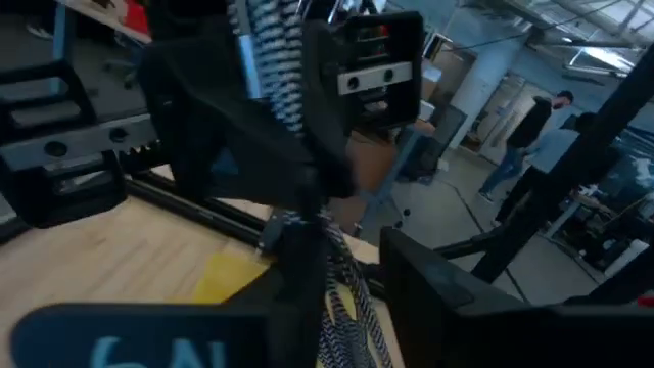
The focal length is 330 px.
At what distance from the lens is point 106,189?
145mm

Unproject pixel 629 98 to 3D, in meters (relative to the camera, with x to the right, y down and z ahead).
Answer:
(0.297, -0.088, 0.324)

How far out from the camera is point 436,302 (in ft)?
0.217

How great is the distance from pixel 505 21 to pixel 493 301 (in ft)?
20.646

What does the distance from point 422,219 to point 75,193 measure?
356.8 centimetres

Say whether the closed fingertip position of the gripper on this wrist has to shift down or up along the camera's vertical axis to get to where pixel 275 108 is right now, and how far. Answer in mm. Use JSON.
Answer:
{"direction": "up", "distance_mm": 47}

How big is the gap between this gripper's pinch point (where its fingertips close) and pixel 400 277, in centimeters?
2.5

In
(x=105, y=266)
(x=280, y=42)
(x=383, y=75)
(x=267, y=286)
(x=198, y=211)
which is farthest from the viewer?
(x=198, y=211)

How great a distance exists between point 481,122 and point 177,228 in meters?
5.777

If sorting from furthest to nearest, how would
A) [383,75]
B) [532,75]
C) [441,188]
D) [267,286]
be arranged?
1. [532,75]
2. [441,188]
3. [383,75]
4. [267,286]

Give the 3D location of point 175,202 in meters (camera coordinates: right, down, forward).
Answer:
(-0.307, 0.031, 0.658)

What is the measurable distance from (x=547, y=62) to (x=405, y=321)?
20.963 feet

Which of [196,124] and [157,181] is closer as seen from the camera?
[196,124]

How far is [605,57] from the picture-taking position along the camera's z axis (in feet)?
15.597

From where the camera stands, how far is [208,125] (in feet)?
0.408

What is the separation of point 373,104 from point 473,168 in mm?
5763

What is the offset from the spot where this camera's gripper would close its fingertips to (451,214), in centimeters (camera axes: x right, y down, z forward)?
(148.3, 30.9, 393.9)

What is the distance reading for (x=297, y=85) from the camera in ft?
0.374

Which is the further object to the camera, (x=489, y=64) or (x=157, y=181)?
(x=489, y=64)

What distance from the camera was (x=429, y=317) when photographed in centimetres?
7.0

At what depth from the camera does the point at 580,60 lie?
4919 mm

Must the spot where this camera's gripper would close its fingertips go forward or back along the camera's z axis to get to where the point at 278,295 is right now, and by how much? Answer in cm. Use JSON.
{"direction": "back", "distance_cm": 4.7}

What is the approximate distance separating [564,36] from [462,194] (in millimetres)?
2812

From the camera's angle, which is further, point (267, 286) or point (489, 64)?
point (489, 64)

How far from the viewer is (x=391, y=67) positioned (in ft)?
0.569

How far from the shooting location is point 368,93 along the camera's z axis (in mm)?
179

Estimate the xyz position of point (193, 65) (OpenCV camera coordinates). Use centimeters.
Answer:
(-5.2, -4.7, 12.7)
